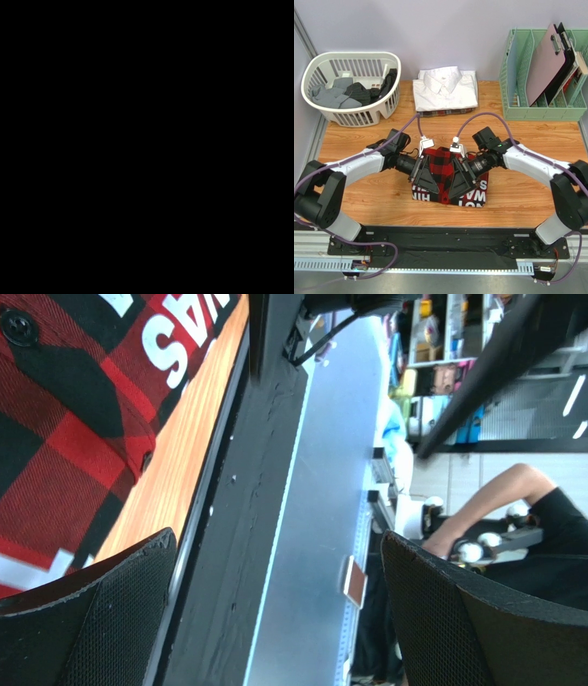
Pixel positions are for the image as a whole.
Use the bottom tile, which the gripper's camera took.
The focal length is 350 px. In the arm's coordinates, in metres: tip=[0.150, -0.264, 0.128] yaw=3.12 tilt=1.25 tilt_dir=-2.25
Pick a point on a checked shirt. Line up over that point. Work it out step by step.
Checked shirt: at (6, 417)
Where the gripper would land: (95, 520)
Error right in the picture ≈ -0.065 m
Error up in the picture ≈ 0.048 m
Picture right, in the arm's axes = (cos(yaw), sin(yaw)) = (cos(3.12), sin(3.12)) = (-1.000, 0.022)
Picture up, in the arm's axes = (-sin(yaw), cos(yaw)) = (-0.022, -1.000)
Move = error right * picture right + error up * picture up = -0.065 * (-1.000, 0.022) + 0.048 * (-0.022, -1.000) = (0.064, -0.049) m
Goal = tip + move = (0.150, -0.264) + (0.064, -0.049) = (0.214, -0.313) m
Distance to move = sqrt(0.064^2 + (-0.049)^2) = 0.081 m
Lined up to begin with (within 0.02 m)? 0.081 >= 0.02, so no
